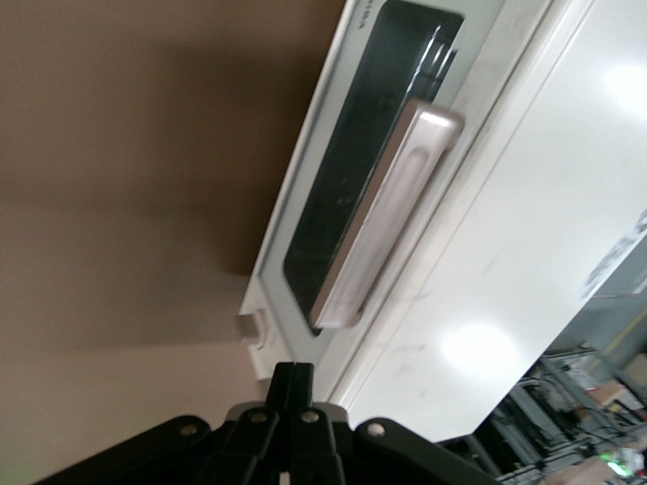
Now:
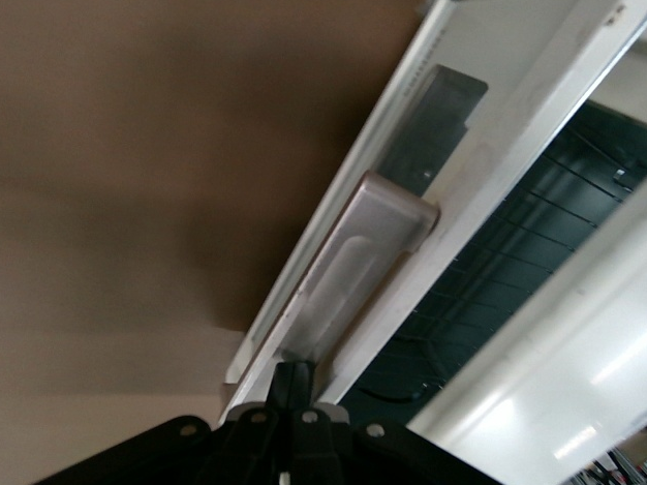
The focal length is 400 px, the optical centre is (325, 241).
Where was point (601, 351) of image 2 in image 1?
[522, 193]
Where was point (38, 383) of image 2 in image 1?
[75, 339]
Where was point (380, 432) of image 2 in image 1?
on the gripper
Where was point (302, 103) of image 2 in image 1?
[267, 52]
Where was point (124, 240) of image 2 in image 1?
[131, 196]
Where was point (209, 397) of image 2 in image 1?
[227, 345]
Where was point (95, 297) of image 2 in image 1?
[113, 252]
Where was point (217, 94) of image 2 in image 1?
[192, 51]
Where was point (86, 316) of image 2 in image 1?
[108, 272]
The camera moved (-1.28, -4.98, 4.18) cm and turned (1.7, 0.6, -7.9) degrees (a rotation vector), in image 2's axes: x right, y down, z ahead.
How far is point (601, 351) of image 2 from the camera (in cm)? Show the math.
Match in image 1: (522, 193)
Lens distortion: small
With the camera's turn undone = (522, 193) rotated by (-1.7, -0.6, 7.9) degrees = (520, 232)
Disparity in y = 232 − 351 = -119 px
Pixels from centre = 232 − 241 = -9 px
Depth = (focal length × move down − pixels from centre × move ahead) ÷ disparity = (400 × (-4.98) − (-9) × 4.18) ÷ (-119) = (-1992 − (-37.62)) ÷ (-119) = -1954.38 ÷ (-119) = 16.4 cm
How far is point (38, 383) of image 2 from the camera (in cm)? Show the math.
Match in image 1: (75, 339)
Lens distortion: small
With the camera's turn undone = (75, 339) rotated by (-1.7, -0.6, 7.9) degrees = (55, 316)
Disparity in y = 316 − 383 = -67 px
Pixels from centre = 316 − 241 = 75 px
Depth = (focal length × move down − pixels from centre × move ahead) ÷ disparity = (400 × (-4.98) − 75 × 4.18) ÷ (-67) = (-1992 − 313.5) ÷ (-67) = -2305.5 ÷ (-67) = 34.4 cm
